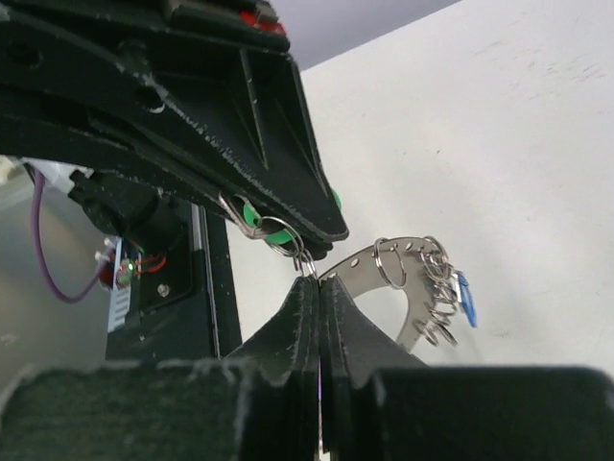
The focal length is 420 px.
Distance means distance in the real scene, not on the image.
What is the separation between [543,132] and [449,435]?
503 millimetres

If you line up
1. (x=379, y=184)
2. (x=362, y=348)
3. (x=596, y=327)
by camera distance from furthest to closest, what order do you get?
(x=379, y=184)
(x=596, y=327)
(x=362, y=348)

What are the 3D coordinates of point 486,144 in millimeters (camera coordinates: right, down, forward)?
(206, -99, 464)

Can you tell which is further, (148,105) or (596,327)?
(596,327)

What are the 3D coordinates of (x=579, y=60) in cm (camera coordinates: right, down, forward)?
(33.4, -20.8, 48.9)

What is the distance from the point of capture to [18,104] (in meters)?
0.13

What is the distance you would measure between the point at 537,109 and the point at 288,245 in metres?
0.44

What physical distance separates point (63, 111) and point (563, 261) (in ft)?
1.26

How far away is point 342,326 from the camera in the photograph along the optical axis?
94 millimetres

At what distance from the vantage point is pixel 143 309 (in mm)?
485

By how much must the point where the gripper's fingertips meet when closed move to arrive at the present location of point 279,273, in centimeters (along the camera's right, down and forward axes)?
(-3.4, 2.9, 30.8)

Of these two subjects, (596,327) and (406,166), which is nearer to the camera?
(596,327)

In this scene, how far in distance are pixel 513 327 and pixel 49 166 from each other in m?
0.47

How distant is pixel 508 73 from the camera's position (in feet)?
1.70

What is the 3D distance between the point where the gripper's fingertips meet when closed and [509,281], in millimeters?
280

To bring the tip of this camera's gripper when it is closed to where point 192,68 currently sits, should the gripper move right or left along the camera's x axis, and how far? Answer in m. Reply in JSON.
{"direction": "left", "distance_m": 0.045}

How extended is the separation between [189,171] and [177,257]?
39.2cm

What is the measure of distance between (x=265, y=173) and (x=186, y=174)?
28 mm

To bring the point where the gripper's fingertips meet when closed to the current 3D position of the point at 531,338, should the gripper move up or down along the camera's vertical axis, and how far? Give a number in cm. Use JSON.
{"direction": "down", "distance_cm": 7.1}

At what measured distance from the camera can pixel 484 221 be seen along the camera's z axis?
408mm

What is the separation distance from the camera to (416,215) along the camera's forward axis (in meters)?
0.44

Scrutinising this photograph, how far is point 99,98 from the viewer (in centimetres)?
12.7

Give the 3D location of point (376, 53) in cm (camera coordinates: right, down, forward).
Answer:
(10.8, -28.0, 64.3)

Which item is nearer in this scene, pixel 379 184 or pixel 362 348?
pixel 362 348

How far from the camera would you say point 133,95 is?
0.13m

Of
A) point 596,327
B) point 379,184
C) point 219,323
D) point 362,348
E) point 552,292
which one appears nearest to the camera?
point 362,348

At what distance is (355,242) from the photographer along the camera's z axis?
446 millimetres
